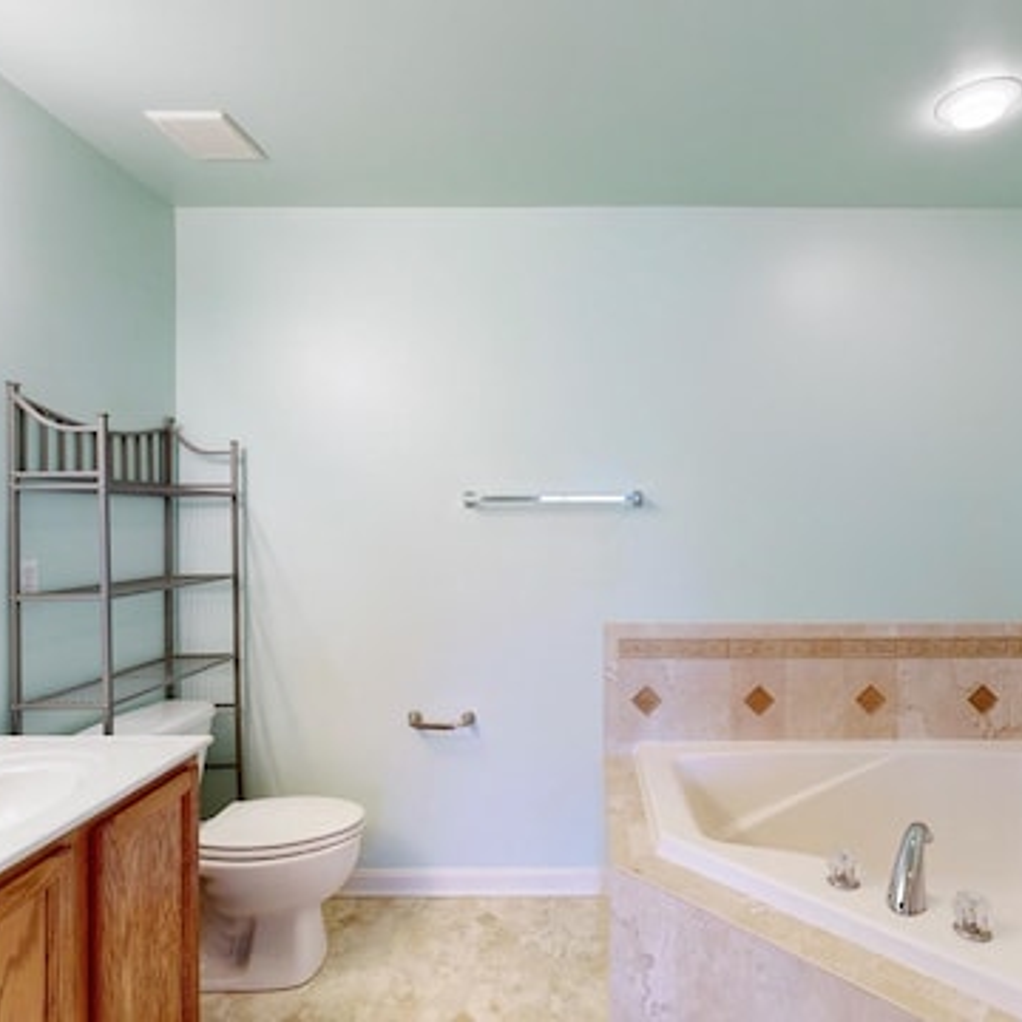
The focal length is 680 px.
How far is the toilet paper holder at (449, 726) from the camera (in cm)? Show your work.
Edge pixels: (406, 721), (477, 721)
True span ≈ 23.7 cm
Span in the image = 477 - 406 = 71 px
Depth = focal length · true span / span in the image = 680 · 23.7 / 71 = 227.0 cm
